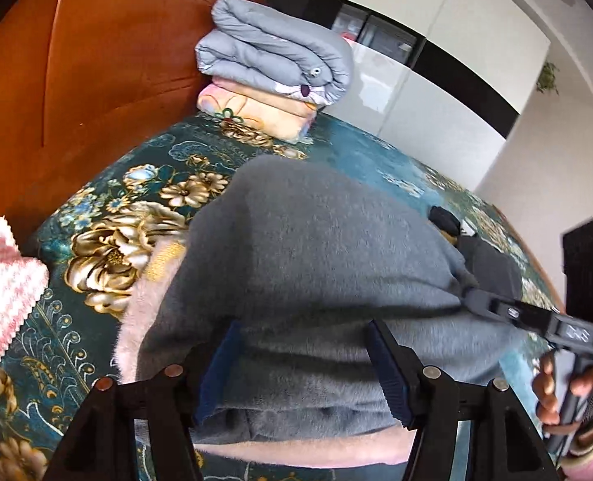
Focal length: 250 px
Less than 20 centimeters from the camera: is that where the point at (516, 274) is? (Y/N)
N.
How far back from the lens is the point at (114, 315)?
Looks like 23 centimeters.
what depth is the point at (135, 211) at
It's 35 centimeters away.
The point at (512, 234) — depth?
Its depth is about 124 centimeters.
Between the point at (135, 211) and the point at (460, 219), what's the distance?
Best guess: 111 centimeters.
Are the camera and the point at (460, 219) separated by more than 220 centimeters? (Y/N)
N.
